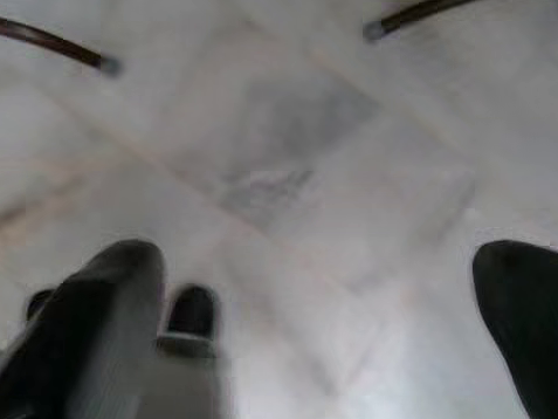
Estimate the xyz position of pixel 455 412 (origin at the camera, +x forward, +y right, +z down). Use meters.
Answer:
(0.658, 0.244, 0.281)

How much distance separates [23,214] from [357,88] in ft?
1.68

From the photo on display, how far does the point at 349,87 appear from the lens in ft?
2.26

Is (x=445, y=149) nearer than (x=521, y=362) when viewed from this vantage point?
No

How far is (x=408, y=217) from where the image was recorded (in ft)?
2.23

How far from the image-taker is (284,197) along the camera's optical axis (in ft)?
2.21

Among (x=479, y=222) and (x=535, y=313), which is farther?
(x=479, y=222)

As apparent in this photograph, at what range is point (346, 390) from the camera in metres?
0.65

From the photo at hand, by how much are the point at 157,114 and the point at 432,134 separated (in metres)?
0.40

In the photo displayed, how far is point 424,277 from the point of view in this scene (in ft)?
2.21

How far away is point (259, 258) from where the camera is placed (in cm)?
66.5

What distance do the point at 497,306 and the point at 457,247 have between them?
62.3 cm

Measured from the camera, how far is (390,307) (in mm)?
668

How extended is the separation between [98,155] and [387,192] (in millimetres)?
415

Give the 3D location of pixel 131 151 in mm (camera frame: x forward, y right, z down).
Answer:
(664, -211, -83)

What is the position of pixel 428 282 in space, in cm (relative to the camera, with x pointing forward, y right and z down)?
(67.3, 21.0, 10.3)

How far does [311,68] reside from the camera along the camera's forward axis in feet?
2.26

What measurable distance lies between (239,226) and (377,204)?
19.8 centimetres

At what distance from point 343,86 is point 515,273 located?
0.63 metres

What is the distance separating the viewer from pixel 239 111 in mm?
678
